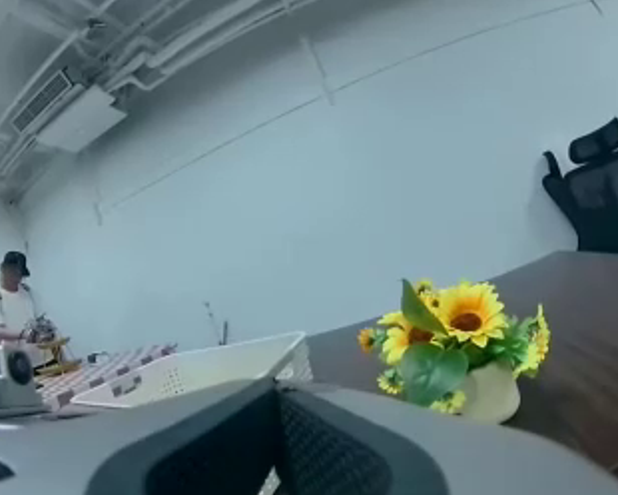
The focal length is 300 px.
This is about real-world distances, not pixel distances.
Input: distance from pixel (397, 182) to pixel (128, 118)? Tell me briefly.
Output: Looks like 2.59 m.
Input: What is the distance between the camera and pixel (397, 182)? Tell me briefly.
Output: Roughly 1.95 m.
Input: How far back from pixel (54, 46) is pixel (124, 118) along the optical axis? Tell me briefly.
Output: Approximately 0.78 m.
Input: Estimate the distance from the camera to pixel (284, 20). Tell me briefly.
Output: 2.08 m.
